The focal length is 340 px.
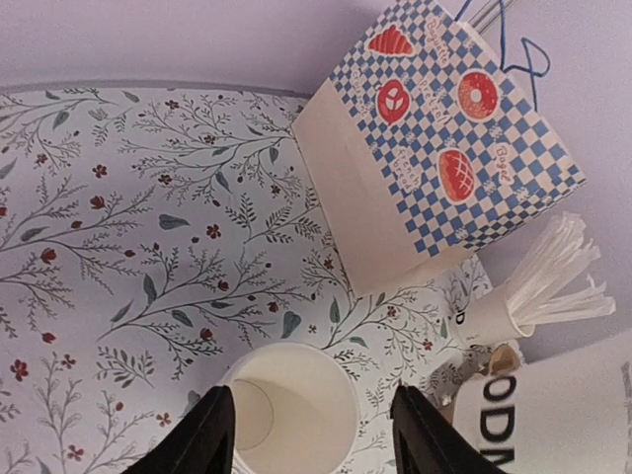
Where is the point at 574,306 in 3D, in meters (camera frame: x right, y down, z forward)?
(0.350, 0.100, 0.350)

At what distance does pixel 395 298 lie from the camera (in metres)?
0.436

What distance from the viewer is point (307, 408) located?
0.225 metres

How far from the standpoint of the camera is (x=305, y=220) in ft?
1.376

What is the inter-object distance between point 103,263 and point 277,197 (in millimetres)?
222

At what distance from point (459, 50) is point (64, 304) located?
424 millimetres

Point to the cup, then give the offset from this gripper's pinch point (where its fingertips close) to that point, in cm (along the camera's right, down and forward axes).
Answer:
[296, 396], offset (-1.3, 7.2, 13.9)

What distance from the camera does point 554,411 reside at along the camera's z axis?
10.5 cm

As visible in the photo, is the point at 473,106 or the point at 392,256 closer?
the point at 473,106

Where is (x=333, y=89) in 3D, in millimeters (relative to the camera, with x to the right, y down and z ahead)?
(27, -191, 423)

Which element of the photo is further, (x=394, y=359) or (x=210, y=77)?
(x=210, y=77)

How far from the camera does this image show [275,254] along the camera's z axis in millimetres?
372

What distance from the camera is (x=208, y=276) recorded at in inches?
12.51

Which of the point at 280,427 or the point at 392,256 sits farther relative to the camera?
the point at 392,256

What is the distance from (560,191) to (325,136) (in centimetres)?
29.9

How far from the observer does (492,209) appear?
0.897 ft

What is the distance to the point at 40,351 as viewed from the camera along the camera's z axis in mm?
200

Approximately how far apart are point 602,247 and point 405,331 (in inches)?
16.62
